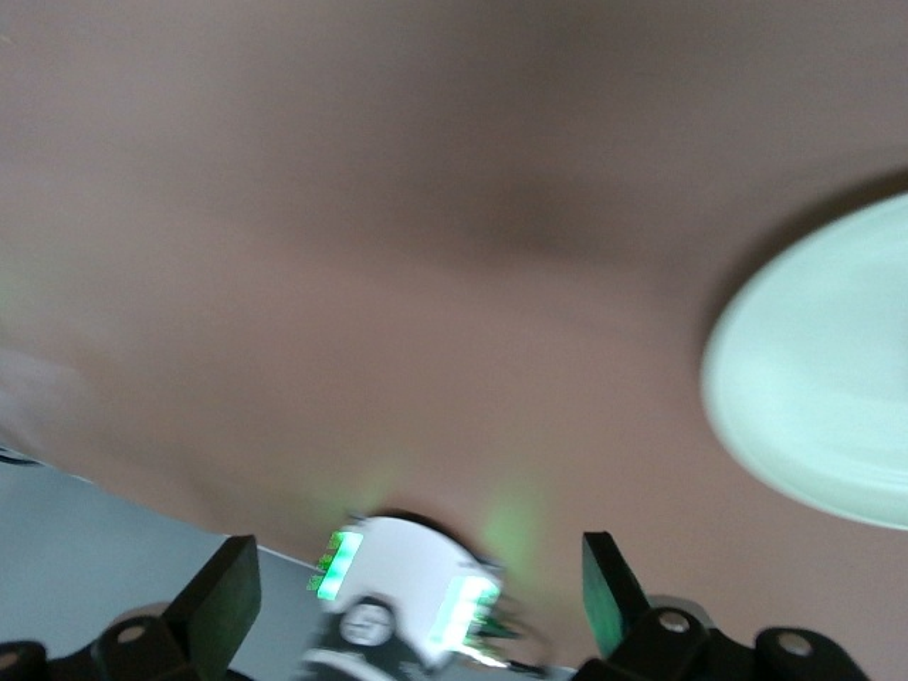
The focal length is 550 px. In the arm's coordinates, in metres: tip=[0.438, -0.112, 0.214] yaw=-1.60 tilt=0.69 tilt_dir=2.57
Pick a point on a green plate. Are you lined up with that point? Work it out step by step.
Green plate: at (825, 383)
Where the gripper would land if lowered straight down: (577, 227)
Error right in the image: about 0.152 m
Error up in the image: about -0.067 m
Image right, in the arm's axes = (cos(yaw), sin(yaw)) = (cos(-1.60), sin(-1.60)) = (-0.029, -1.000)
Image up, in the arm's axes = (-sin(yaw), cos(yaw)) = (1.000, -0.029)
Move = error right * image right + error up * image up = 0.152 * (-0.029, -1.000) + (-0.067) * (1.000, -0.029) = (-0.071, -0.150) m
Target = tip + move = (0.438, -0.112) + (-0.071, -0.150) = (0.367, -0.262) m
Distance to move = sqrt((-0.071)^2 + (-0.150)^2) = 0.166 m
Lined up (within 0.02 m)? 0.166 >= 0.02, so no
